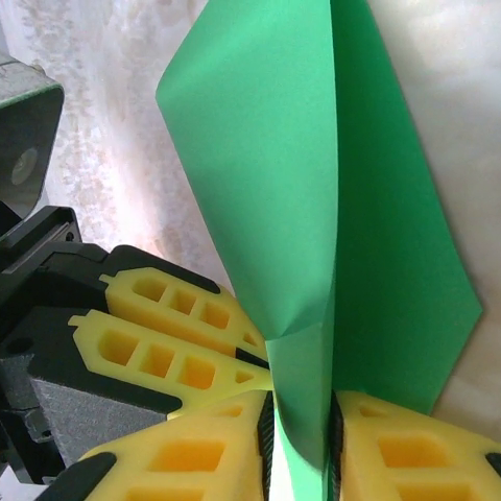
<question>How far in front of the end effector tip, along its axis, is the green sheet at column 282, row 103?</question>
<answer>Close to 1.3 in.</answer>
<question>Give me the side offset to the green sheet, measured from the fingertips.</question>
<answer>0.2 in left.</answer>
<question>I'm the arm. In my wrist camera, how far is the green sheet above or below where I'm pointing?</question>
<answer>About 2.5 in up.</answer>
